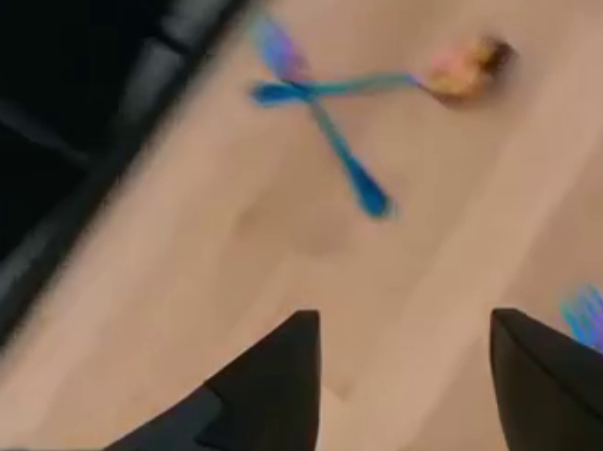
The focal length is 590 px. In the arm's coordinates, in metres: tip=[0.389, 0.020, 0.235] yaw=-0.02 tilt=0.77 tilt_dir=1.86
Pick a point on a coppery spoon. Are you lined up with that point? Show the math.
Coppery spoon: pixel (467, 64)
Going straight down, the gripper lands at: (500, 429)
Gap right in the image ≈ -0.001 m
Gap up in the image ≈ 0.235 m
Image right, in the arm's axes = (cos(yaw), sin(yaw)) = (cos(-0.02), sin(-0.02)) = (1.000, -0.020)
Image up, in the arm's axes = (-sin(yaw), cos(yaw)) = (0.020, 1.000)
Move = gap right * image right + gap up * image up = -0.001 * (1.000, -0.020) + 0.235 * (0.020, 1.000) = (0.004, 0.235) m
New position = tip + move = (0.389, 0.020) + (0.004, 0.235) = (0.393, 0.255) m
Length of the move = sqrt(0.004^2 + 0.235^2) = 0.235 m
Lined up (within 0.02 m)? 0.235 >= 0.02, so no
